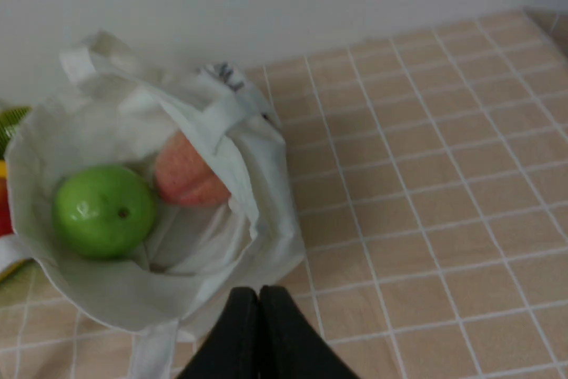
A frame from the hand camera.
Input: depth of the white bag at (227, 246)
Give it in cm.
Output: The camera is 38.4 centimetres from the white bag at (227, 246).
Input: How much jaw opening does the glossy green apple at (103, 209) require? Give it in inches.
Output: About 3.1 inches.
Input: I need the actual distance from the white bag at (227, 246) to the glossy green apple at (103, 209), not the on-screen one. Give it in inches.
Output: Roughly 4.0 inches in a straight line.
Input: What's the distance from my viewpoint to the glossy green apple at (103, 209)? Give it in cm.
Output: About 36.1 centimetres from the camera.
